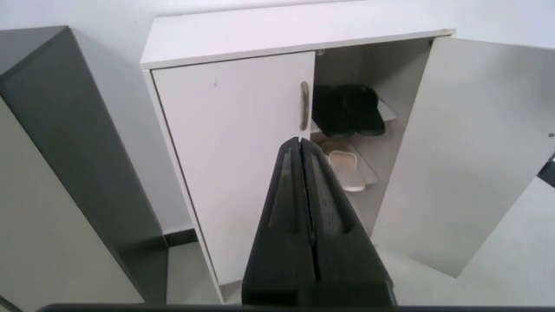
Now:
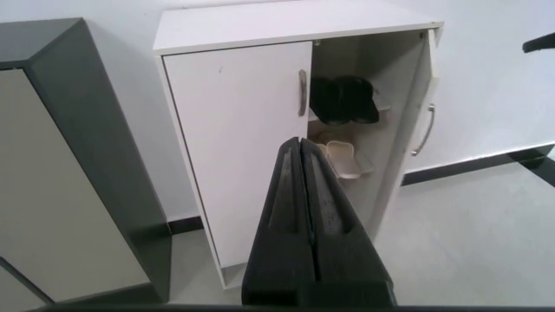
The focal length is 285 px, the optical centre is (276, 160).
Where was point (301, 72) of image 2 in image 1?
[303, 84]
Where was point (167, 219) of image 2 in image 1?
[163, 232]
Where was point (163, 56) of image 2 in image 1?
[152, 70]
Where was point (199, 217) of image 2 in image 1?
[193, 230]
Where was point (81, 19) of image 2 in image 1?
[67, 27]
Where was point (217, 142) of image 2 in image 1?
[213, 159]
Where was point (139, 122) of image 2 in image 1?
[131, 133]
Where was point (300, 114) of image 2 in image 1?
[302, 128]
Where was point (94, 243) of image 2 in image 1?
[83, 264]
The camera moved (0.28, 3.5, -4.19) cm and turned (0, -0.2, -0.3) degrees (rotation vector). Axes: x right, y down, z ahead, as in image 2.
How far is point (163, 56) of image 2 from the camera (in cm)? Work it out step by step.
Same point in image 1: (152, 70)
Lens distortion: small
Corrected for the turn = (152, 70) rotated by (0, 0.2, 0.3) degrees = (154, 69)
Disparity in y = 69 − 56 = 13 px
Pixels from centre = 69 − 160 = -91 px
Depth = (focal length × move down − pixels from centre × move ahead) / disparity = (285 × 3.5 − (-91) × (-4.19)) / 13 = (997.5 − 381.29) / 13 = 616.21 / 13 = 47.4 cm
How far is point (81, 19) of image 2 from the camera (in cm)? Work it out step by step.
Same point in image 1: (67, 27)
Lens distortion: small
Corrected for the turn = (67, 27) rotated by (0, 0.2, 0.3) degrees = (69, 26)
Disparity in x = 69 − 81 = -12 px
Pixels from centre = 69 − 276 = -207 px
Depth = (focal length × move right − pixels from centre × move ahead) / disparity = (285 × 0.28 − (-207) × (-4.19)) / (-12) = (79.8 − 867.33) / (-12) = -787.53 / (-12) = 65.6 cm
